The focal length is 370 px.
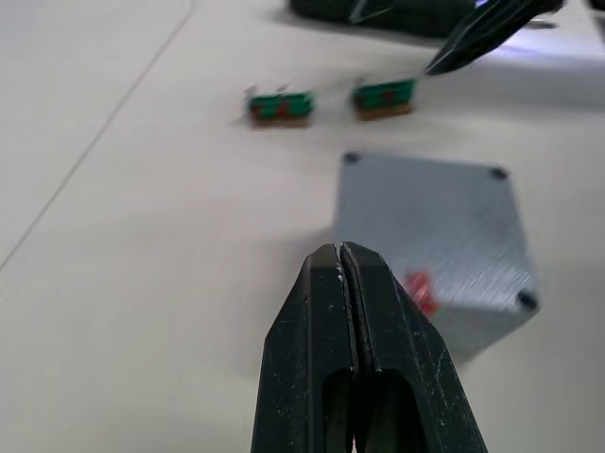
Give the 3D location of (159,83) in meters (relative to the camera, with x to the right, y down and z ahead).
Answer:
(-0.117, -0.116, 0.302)

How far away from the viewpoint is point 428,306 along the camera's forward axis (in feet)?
0.430

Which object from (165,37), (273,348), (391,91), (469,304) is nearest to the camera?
(273,348)

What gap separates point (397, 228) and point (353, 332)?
87 mm

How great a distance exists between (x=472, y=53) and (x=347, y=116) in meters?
0.091

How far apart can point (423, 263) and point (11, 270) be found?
0.214m

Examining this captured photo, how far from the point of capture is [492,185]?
163 mm

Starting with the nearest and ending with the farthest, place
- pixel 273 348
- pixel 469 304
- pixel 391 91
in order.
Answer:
pixel 273 348, pixel 469 304, pixel 391 91

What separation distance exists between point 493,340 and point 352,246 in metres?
0.110

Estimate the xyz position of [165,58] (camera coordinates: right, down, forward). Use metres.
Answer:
(-0.121, -0.147, 0.325)

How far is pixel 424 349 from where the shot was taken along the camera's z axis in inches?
2.41

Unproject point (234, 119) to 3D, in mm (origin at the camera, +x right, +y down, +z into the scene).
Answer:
(-50, -77, 271)

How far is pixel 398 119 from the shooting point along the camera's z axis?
27.2cm

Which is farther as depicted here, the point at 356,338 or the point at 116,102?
the point at 116,102

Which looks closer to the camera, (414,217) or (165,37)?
(414,217)

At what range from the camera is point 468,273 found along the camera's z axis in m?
0.135

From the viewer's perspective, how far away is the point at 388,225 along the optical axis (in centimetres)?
14.6

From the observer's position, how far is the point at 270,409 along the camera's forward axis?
0.054 m

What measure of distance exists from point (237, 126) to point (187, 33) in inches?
6.02

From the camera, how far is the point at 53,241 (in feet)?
0.697

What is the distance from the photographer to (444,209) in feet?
0.492

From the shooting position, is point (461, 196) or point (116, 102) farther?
point (116, 102)

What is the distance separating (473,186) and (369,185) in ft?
0.150
